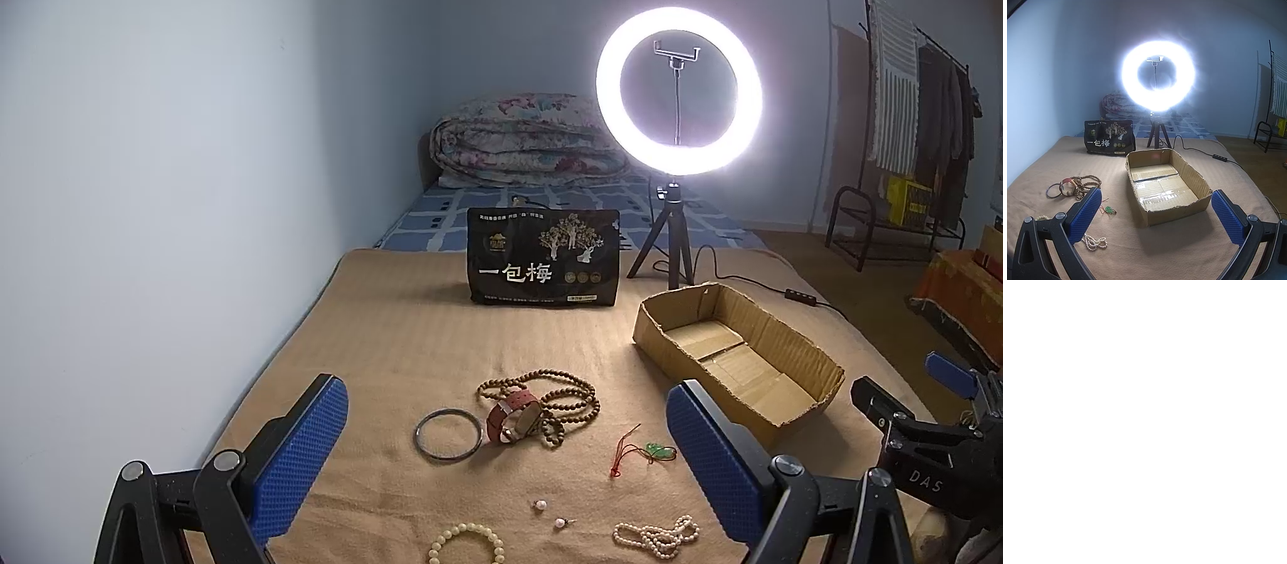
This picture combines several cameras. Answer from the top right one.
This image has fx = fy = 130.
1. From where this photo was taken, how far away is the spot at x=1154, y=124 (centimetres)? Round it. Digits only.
55
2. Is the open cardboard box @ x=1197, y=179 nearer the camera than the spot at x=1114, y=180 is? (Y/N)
Y
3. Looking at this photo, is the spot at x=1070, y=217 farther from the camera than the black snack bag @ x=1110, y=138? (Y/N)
N
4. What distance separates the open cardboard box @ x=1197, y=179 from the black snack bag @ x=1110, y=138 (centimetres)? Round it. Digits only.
39
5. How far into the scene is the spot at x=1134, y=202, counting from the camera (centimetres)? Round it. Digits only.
32
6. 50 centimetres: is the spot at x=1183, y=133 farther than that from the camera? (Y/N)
Y
